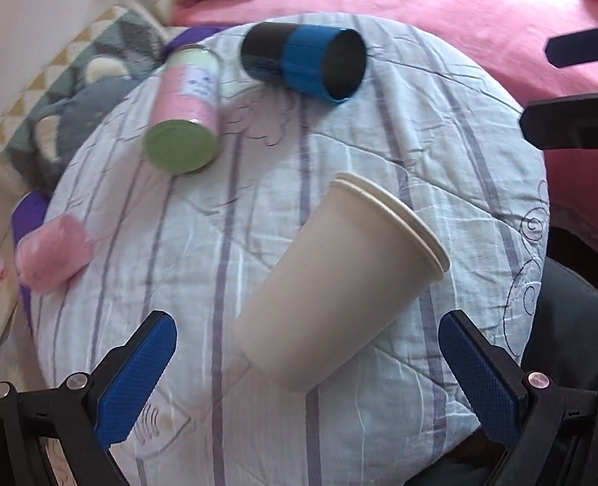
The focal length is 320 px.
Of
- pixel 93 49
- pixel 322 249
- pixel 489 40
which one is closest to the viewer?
pixel 322 249

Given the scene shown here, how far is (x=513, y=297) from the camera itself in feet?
0.49

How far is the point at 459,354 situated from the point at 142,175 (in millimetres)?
313

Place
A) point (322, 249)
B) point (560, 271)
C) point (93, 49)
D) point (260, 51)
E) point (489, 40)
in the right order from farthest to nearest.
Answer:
point (93, 49)
point (489, 40)
point (560, 271)
point (260, 51)
point (322, 249)

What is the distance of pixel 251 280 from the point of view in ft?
0.67

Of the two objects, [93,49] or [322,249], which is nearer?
[322,249]

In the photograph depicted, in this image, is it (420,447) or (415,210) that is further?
(415,210)

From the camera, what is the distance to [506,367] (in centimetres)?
6.9

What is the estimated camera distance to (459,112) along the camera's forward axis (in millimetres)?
207

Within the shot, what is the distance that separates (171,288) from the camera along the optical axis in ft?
0.72

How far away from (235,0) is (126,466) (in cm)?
119.3

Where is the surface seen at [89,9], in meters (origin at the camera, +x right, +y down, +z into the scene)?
(-0.771, -0.824, 0.715)

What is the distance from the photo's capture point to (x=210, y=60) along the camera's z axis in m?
0.27

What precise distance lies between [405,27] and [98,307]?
42.2 centimetres

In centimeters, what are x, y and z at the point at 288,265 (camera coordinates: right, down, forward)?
(-0.5, 1.0, 13.7)

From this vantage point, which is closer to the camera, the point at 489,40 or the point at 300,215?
the point at 300,215

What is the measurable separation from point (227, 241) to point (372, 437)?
0.523ft

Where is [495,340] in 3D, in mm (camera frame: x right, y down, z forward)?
(108, 56, 145)

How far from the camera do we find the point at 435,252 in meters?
0.12

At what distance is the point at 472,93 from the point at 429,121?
55 millimetres

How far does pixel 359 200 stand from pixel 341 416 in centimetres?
11.4

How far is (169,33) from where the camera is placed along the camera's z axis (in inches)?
33.82

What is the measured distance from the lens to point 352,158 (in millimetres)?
220
